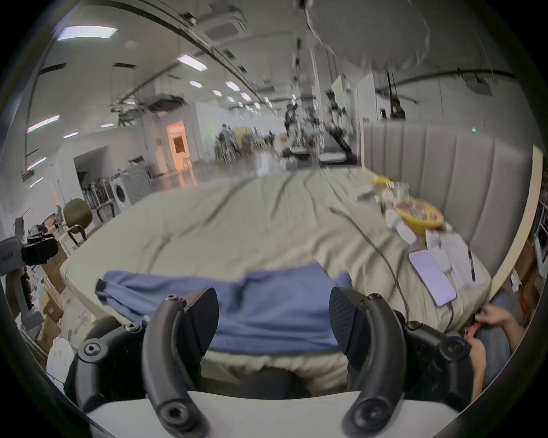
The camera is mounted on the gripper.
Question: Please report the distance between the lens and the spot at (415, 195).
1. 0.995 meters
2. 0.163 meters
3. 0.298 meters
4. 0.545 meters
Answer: 4

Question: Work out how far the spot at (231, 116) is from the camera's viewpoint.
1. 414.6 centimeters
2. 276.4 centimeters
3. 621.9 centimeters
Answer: 3

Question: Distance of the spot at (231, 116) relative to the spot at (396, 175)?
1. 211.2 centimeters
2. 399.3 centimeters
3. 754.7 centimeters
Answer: 3

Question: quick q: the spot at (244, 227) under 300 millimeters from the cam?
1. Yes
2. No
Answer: 2

